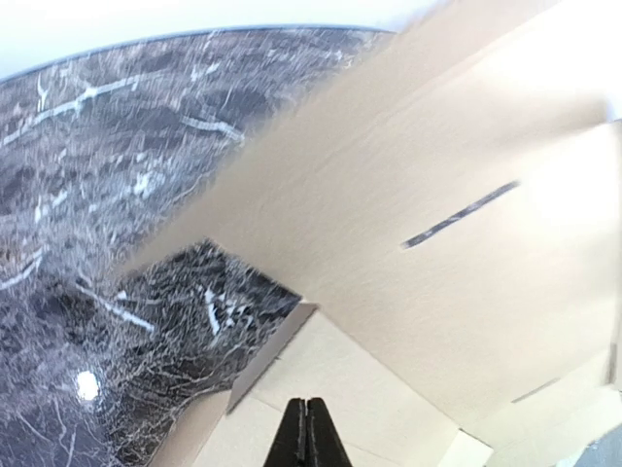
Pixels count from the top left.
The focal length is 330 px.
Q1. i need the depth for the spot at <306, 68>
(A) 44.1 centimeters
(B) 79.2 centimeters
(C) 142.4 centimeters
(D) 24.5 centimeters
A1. A

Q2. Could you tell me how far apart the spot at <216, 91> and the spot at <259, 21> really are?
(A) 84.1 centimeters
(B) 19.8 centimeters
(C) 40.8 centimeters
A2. B

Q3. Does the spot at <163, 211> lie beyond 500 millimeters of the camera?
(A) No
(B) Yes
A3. A

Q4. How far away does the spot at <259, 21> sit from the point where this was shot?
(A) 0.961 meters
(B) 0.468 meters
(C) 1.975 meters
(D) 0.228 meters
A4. B

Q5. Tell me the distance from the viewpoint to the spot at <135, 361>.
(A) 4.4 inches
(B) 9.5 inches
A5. B

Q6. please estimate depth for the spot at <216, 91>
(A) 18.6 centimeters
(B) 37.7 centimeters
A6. B

